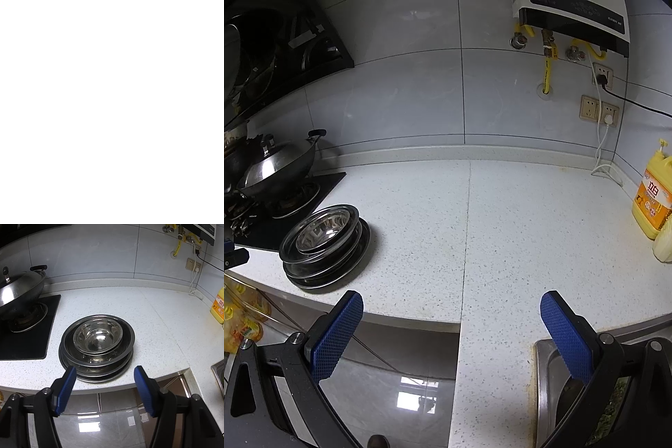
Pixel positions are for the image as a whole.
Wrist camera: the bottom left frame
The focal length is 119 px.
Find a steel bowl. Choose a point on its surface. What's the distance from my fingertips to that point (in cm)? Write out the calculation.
Where the fingertips would meet: pixel (105, 367), depth ≈ 13.1 cm
Steel bowl: pixel (98, 338), depth ≈ 33.1 cm
Forward = object depth − fingertip depth = 33.1 − 13.1 = 20.0 cm
Right of the fingertips ≈ -2.1 cm
Down from the fingertips ≈ -2.9 cm
Total distance = √(forward² + right² + down²) = √(20.0² + (-2.1)² + (-2.9)²) = 20.3 cm
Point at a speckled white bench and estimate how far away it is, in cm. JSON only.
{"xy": [165, 331], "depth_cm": 39.9}
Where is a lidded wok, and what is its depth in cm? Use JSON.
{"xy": [13, 297], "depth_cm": 26.7}
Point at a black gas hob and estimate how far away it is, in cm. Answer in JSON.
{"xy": [11, 338], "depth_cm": 35.0}
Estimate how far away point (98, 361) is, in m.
0.245
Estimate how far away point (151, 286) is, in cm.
66.7
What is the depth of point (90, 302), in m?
0.513
